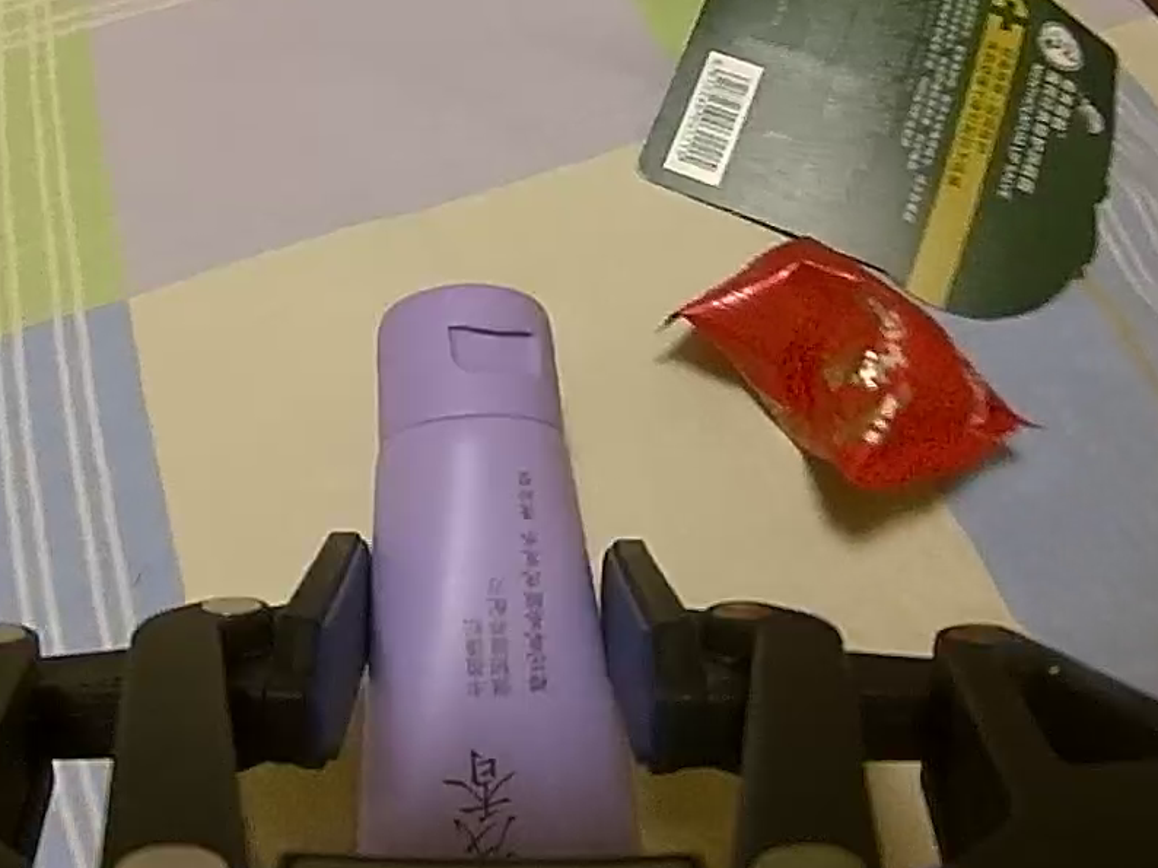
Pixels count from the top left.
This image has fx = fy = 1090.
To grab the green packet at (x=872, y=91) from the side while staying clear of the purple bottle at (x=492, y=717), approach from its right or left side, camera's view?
right
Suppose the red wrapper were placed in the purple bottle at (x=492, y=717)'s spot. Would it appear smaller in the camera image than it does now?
no
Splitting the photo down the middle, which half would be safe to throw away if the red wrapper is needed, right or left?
left
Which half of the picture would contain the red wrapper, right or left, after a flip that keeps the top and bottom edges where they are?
left
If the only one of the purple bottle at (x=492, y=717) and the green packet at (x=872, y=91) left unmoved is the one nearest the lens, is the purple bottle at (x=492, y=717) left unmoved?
yes
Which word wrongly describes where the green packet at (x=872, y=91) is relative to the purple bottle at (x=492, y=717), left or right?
left
